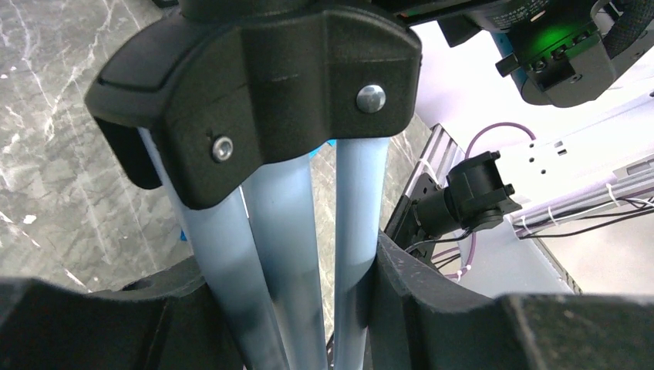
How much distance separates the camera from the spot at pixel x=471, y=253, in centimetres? 56.0 centimetres
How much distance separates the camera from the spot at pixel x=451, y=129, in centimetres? 71.7 centimetres
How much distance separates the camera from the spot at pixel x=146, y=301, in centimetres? 5.4 centimetres
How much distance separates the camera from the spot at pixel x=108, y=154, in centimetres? 28.3 centimetres
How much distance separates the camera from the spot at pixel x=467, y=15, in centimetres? 16.8 centimetres
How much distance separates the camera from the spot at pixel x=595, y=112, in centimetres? 34.9 centimetres
